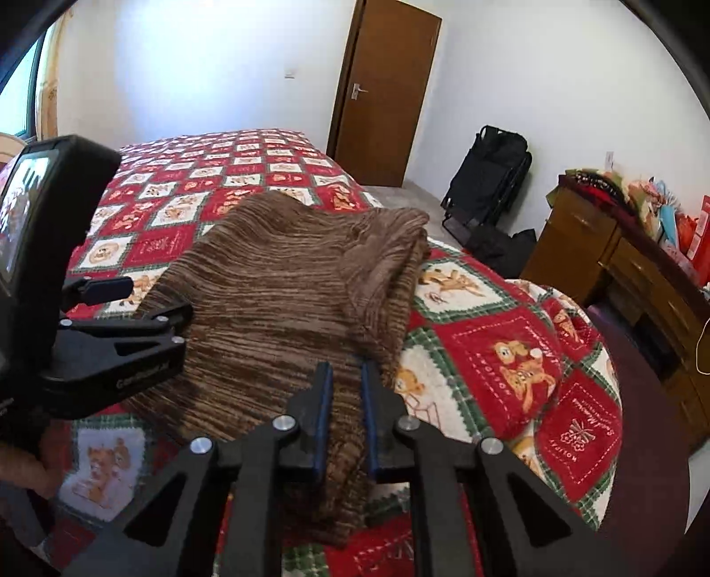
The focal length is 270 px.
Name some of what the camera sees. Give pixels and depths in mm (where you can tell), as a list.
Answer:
- wooden dresser [630,266]
- black folded bag [488,178]: 1507 mm
- brown door [377,93]: 1902 mm

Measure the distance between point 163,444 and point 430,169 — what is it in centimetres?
273.9

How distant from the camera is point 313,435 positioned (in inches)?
2.78

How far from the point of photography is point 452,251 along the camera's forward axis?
0.865 feet

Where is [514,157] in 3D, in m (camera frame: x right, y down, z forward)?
(1.055, -0.921, 1.302)

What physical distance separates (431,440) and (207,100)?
2521 mm

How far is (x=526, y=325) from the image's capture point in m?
0.16

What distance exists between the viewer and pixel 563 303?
254 millimetres

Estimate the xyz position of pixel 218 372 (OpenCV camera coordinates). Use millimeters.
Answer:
(-63, 34, 119)

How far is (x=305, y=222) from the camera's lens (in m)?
0.25

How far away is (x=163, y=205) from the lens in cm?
38.2

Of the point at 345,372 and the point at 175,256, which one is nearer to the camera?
the point at 345,372

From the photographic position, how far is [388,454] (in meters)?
0.07

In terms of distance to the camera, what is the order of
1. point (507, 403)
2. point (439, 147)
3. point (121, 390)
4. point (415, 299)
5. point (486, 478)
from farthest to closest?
point (439, 147)
point (415, 299)
point (507, 403)
point (121, 390)
point (486, 478)

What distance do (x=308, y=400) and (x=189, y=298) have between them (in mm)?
116

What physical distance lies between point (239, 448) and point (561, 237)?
3.750 feet

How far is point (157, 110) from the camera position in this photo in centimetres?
138.3

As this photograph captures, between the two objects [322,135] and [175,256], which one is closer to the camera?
[175,256]
